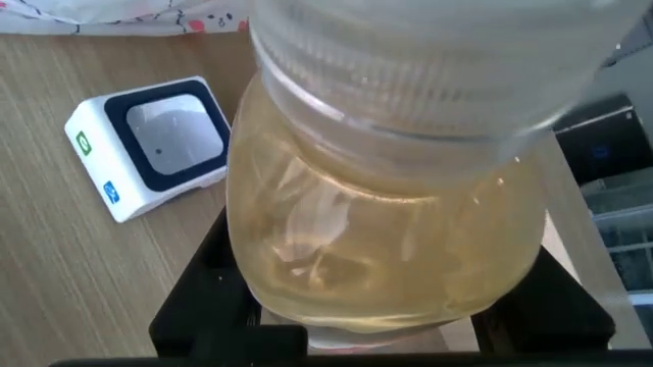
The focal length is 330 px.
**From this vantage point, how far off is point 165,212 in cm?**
about 31.8cm

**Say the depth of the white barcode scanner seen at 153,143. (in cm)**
about 27.2cm

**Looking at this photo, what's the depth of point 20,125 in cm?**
about 26.2cm

